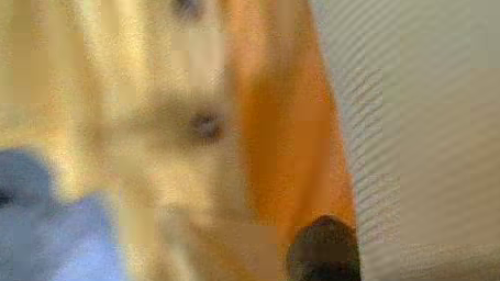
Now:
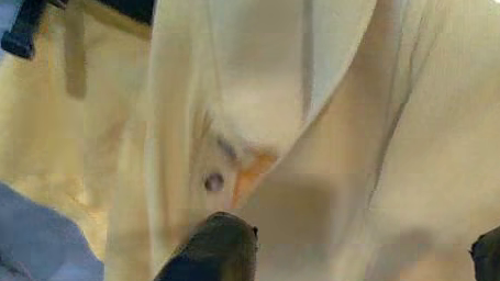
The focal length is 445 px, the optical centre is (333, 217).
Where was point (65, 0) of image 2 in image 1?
out of view
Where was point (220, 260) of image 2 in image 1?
on the gripper
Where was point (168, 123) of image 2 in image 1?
out of view
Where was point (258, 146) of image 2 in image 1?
out of view
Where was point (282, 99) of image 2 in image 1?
out of view
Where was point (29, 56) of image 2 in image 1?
out of view
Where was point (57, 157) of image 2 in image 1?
out of view
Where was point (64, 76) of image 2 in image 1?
out of view
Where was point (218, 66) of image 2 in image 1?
out of view
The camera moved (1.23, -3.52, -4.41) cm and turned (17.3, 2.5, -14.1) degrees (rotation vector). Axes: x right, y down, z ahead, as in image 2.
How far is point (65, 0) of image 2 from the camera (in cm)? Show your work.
Match in image 1: out of view, so can't triangulate
Depth by eye ~ 19.6 cm
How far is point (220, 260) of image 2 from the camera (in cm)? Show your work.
Match in image 1: it moves with the camera, so can't triangulate
Depth by eye ~ 7.5 cm
